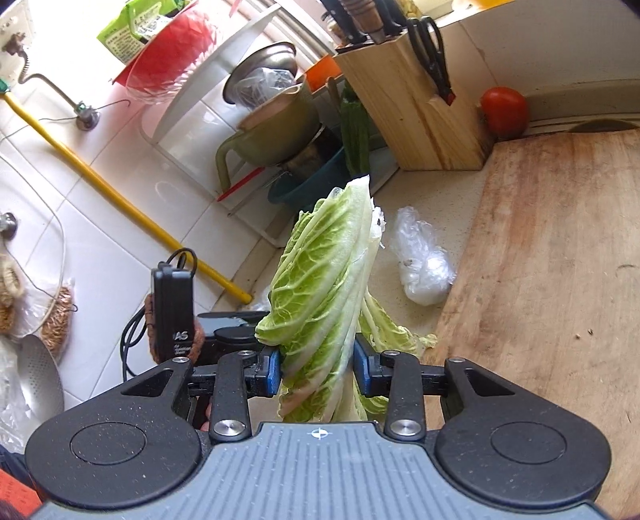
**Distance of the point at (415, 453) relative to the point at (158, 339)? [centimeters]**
20.4 centimeters

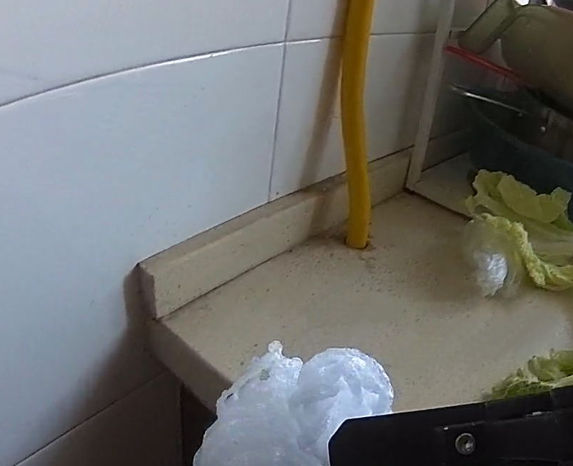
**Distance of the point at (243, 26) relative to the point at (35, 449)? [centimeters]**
31.8 centimeters

